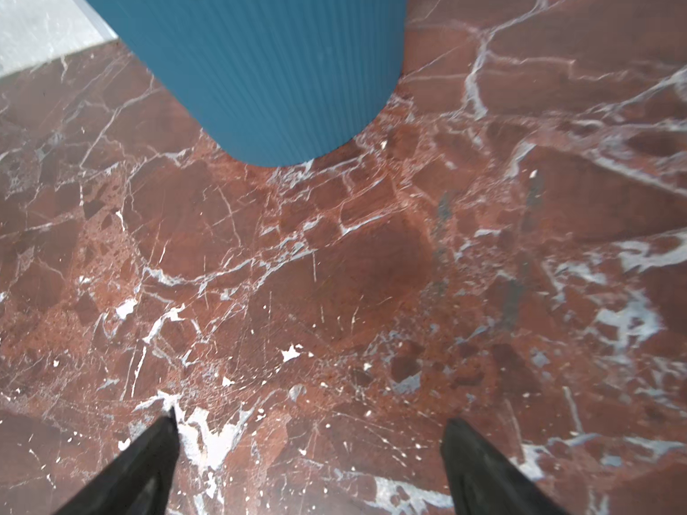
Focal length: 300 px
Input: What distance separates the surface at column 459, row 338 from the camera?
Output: ~189 mm.
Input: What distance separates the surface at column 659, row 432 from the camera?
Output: ~161 mm.
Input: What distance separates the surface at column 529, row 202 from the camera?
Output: ~209 mm.
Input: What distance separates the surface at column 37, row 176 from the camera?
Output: ~329 mm.
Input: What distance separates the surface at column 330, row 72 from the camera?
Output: ~192 mm.
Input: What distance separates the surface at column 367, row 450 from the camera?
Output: ~176 mm.
